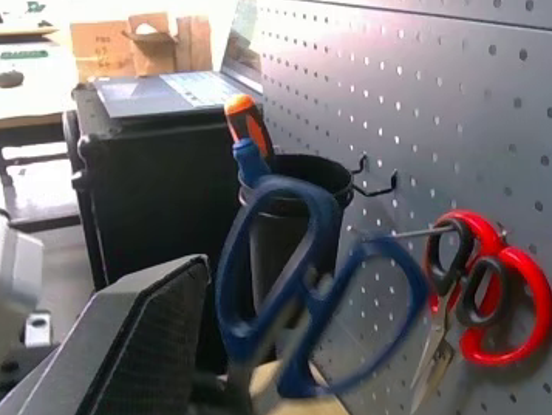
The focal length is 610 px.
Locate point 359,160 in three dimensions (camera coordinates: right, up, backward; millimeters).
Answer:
(72, 39, -514)

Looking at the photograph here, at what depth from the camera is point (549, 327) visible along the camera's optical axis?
31.5 centimetres

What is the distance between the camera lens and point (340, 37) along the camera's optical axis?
513 mm

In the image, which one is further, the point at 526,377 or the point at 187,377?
the point at 526,377

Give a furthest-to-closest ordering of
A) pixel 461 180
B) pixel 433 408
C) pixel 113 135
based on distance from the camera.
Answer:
pixel 113 135 → pixel 433 408 → pixel 461 180

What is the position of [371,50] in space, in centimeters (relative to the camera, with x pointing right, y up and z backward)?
(7.5, 12.0, -46.4)

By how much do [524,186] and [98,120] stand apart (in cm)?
74.6

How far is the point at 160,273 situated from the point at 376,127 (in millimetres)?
400

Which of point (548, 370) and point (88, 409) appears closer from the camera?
point (88, 409)

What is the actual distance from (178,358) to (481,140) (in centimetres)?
29.6

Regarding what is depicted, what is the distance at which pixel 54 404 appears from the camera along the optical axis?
0.067m

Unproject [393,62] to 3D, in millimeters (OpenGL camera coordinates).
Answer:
(86, 104, -435)

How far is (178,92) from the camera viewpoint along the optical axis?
1033 millimetres

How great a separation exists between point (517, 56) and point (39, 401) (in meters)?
0.301

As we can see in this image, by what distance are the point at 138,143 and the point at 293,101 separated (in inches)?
12.63

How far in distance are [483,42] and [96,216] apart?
0.704 metres

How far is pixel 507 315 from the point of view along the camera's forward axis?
34.6 cm

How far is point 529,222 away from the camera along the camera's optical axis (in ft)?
1.039

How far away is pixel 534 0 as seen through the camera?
290mm

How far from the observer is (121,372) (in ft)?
0.241

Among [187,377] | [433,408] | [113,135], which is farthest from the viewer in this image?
[113,135]

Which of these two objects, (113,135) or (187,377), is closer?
(187,377)

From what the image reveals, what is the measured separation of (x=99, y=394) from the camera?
69 mm
